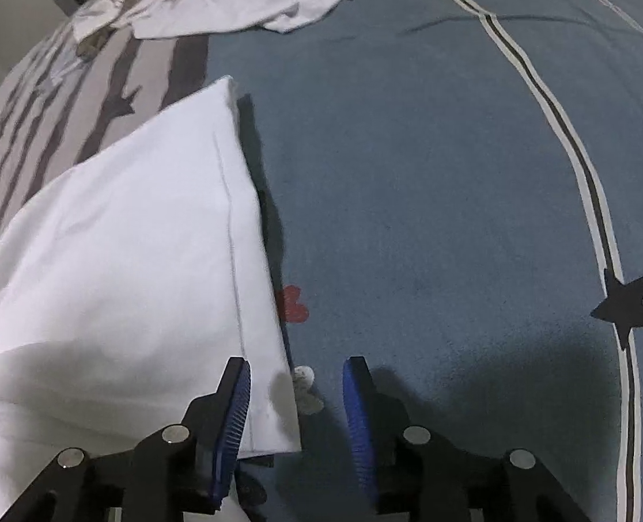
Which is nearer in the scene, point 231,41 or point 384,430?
point 384,430

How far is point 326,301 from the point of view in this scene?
0.510 ft

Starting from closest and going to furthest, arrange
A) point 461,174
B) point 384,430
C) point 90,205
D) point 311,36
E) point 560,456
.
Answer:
point 384,430 < point 560,456 < point 461,174 < point 90,205 < point 311,36

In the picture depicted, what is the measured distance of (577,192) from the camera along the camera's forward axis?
14.0 cm

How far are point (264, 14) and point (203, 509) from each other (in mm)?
345

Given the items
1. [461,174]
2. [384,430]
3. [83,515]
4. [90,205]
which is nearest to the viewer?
[83,515]

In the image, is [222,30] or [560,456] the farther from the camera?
[222,30]

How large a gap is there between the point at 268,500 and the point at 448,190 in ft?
0.538

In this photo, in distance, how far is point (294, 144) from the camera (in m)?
0.194

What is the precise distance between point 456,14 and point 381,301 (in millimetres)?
228

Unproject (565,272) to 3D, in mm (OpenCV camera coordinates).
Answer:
(109, 4, 130)

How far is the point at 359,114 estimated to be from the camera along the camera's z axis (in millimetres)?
190

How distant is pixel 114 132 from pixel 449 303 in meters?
0.297

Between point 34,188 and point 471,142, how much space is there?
1.334 feet

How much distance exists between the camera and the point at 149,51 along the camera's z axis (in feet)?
1.023

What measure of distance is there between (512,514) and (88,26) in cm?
79.5

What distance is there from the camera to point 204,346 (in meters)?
0.154

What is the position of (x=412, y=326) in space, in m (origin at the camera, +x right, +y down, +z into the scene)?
(0.038, 0.027, 0.142)

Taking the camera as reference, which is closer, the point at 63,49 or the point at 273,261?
the point at 273,261

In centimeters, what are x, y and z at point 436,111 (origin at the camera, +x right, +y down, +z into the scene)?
(6.5, -8.2, 17.7)

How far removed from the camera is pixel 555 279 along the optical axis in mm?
131

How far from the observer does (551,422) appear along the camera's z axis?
111 mm

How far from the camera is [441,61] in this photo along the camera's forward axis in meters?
0.191
